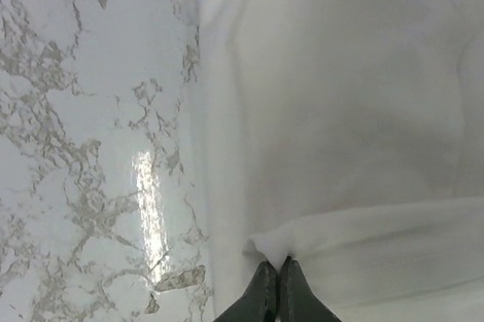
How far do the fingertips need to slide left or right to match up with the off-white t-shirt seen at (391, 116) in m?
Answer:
0.051 m to the right
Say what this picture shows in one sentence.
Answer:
It shows a dark gripper at a fold of white cloth lying on a shiny, marble-patterned surface.
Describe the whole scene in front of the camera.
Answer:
A piece of white fabric covers the right side of a pale, glossy surface with a grey marbled pattern. Dark gripper fingers at the bottom edge are at a pinched-up fold of the cloth. A bright reflection of light shines on the bare surface to the left.
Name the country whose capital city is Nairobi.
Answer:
Nairobi is the capital of Kenya.
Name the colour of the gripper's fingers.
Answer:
Black or dark grey
